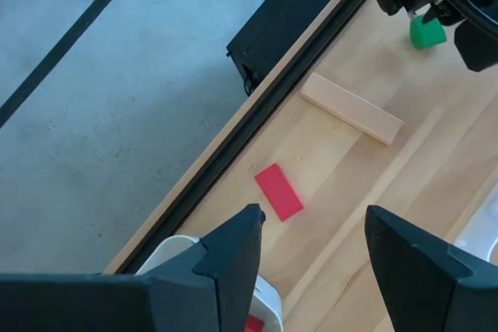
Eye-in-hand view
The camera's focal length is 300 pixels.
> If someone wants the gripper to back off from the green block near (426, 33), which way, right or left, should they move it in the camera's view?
Left.
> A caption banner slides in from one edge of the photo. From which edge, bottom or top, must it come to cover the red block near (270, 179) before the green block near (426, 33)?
Bottom.
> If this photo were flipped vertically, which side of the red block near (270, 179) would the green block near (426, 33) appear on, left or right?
Right.
